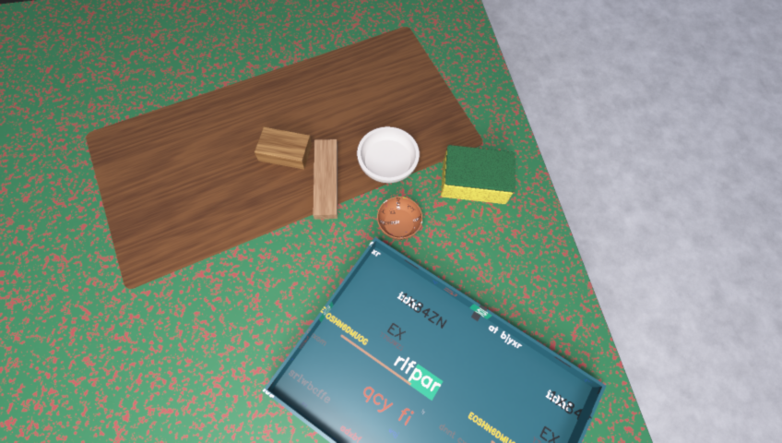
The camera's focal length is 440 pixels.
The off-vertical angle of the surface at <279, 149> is 90°.
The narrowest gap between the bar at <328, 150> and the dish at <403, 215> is 5.0 cm.
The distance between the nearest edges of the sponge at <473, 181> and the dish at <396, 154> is 3.4 cm.
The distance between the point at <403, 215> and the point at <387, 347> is 16.2 cm.
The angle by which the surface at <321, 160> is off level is 0°.
